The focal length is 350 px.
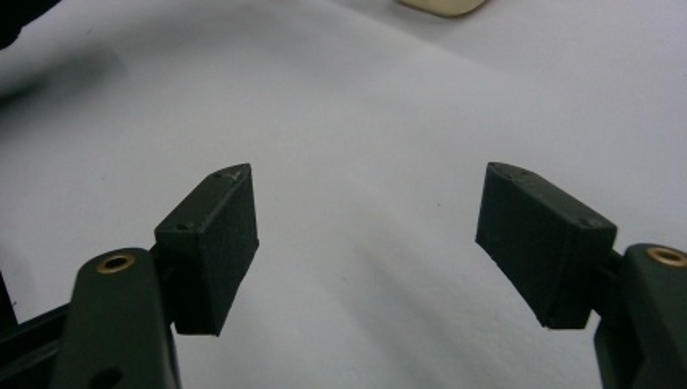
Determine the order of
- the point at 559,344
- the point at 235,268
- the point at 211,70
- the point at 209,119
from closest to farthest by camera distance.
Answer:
1. the point at 235,268
2. the point at 559,344
3. the point at 209,119
4. the point at 211,70

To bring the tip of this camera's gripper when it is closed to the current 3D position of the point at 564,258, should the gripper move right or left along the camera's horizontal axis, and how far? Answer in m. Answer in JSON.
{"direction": "right", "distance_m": 0.038}

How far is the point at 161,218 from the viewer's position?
0.199 m

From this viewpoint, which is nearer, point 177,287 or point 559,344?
point 177,287

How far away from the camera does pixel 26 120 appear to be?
275 mm

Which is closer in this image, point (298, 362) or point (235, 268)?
point (235, 268)

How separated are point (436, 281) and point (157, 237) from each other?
0.392 ft

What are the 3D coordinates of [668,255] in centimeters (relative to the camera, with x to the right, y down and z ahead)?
(6.4, 1.2, 6.8)

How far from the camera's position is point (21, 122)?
10.78 inches

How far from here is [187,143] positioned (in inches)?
9.14

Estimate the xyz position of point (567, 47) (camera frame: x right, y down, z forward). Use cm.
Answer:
(14.9, -9.7, 23.2)

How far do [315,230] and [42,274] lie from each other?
0.151 metres

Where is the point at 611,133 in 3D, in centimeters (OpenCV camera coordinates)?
(14.4, -3.2, 18.8)

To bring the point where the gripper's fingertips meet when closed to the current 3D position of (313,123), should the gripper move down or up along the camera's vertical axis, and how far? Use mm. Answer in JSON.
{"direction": "up", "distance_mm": 51}

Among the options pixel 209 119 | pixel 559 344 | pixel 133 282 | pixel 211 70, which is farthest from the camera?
pixel 211 70

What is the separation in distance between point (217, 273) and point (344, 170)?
12.9 centimetres

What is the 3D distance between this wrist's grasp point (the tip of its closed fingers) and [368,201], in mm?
73

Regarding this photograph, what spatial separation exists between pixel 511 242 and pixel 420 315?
69 mm

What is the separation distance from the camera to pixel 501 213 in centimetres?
9.6

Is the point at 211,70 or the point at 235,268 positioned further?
the point at 211,70

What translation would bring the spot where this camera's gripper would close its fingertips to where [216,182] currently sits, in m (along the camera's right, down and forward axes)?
(-0.042, -0.010, -0.021)

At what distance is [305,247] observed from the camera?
17.6 cm

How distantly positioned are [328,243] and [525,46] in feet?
0.636

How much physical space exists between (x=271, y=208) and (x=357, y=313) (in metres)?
0.074

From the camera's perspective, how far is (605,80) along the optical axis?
0.692 feet

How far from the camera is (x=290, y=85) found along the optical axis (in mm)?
252

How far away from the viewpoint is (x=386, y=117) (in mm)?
220
